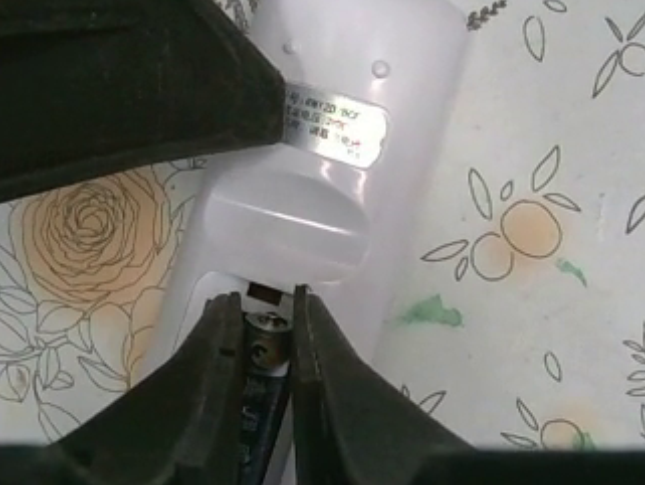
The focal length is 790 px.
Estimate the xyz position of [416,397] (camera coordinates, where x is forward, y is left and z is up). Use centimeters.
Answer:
(16.9, -2.0, -3.2)

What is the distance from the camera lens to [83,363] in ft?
0.592

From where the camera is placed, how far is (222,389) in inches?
3.93

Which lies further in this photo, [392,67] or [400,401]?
[392,67]

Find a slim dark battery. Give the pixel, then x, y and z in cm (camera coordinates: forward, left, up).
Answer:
[262, 375], at (15.0, 1.2, -2.5)

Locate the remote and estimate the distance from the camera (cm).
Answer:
(336, 153), 15.2 cm

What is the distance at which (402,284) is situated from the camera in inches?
6.71

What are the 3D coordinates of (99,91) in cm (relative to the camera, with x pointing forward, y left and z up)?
(11.8, 3.4, 2.3)

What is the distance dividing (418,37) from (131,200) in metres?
0.075

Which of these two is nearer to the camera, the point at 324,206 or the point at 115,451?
the point at 115,451

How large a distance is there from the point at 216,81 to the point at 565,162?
78 mm

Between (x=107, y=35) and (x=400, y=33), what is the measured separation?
62 mm

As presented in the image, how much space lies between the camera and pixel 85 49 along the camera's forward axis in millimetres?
114

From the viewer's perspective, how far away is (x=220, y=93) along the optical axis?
13.3cm

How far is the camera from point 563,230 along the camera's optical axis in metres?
0.166

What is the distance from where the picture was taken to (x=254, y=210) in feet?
0.509

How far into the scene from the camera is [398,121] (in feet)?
0.502

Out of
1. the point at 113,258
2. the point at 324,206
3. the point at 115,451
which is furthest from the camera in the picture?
the point at 113,258
